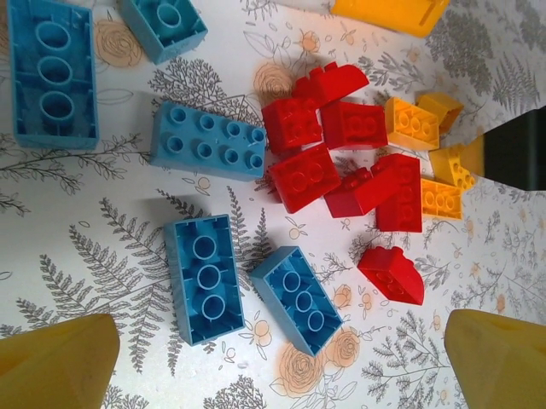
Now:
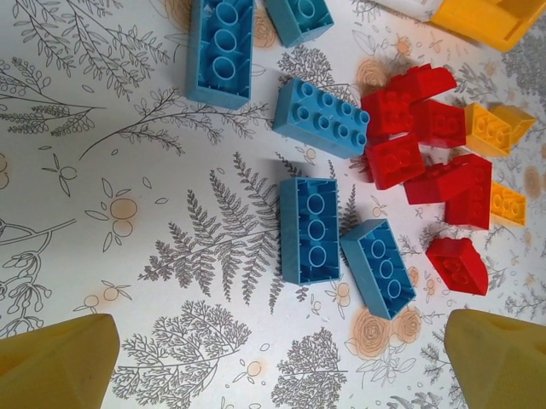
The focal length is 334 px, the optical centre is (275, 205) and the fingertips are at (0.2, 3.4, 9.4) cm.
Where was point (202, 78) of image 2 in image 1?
[24, 123]
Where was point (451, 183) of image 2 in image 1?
[372, 192]
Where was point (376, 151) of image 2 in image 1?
[280, 170]
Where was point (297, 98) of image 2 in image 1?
[167, 126]
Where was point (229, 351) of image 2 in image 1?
out of view
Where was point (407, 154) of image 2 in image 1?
[318, 168]
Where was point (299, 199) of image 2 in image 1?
[185, 245]
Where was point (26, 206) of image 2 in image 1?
out of view
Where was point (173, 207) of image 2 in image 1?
[21, 280]
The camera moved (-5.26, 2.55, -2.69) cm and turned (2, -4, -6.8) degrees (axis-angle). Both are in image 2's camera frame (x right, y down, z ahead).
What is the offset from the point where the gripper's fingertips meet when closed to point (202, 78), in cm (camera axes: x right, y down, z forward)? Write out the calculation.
Match in image 1: (24, 123)
Lens distortion: small
Without the rotation = (24, 123) rotated by (-2, 4, 6.8) degrees = (71, 113)
Disparity in x = 71 − 202 = -131 px
Pixels from centre = 71 − 275 = -204 px
Depth = (focal length × move right − pixels from centre × move ahead) ÷ disparity = (334 × (-5.26) − (-204) × (-2.69)) ÷ (-131) = (-1756.84 − 548.76) ÷ (-131) = -2305.6 ÷ (-131) = 17.6 cm
Right of the camera = (x − centre x) × depth ÷ focal length = (202 − 275) × 17.6 ÷ 334 = -3.8 cm
Down from the camera = (y − centre y) × depth ÷ focal length = (78 − 205) × 17.6 ÷ 334 = -6.7 cm
Offset = (right, down, depth) − fingertips = (-3.8, -6.7, 17.6) − (0.2, 3.4, 9.4) = (-4.0, -10.1, 8.2) cm
Between the fingers? no
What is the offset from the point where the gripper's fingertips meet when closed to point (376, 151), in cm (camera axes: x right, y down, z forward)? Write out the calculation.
Match in image 1: (280, 170)
Lens distortion: small
Without the rotation = (280, 170) rotated by (-2, 4, 6.8) degrees = (307, 184)
Disparity in x = 307 − 376 = -69 px
Pixels from centre = 307 − 275 = 32 px
Depth = (focal length × move right − pixels from centre × move ahead) ÷ disparity = (334 × (-5.26) − 32 × (-2.69)) ÷ (-69) = (-1756.84 − (-86.08)) ÷ (-69) = -1670.76 ÷ (-69) = 24.2 cm
Right of the camera = (x − centre x) × depth ÷ focal length = (376 − 275) × 24.2 ÷ 334 = 7.3 cm
Down from the camera = (y − centre y) × depth ÷ focal length = (151 − 205) × 24.2 ÷ 334 = -3.9 cm
Offset = (right, down, depth) − fingertips = (7.3, -3.9, 24.2) − (0.2, 3.4, 9.4) = (7.1, -7.3, 14.8) cm
Between the fingers? no
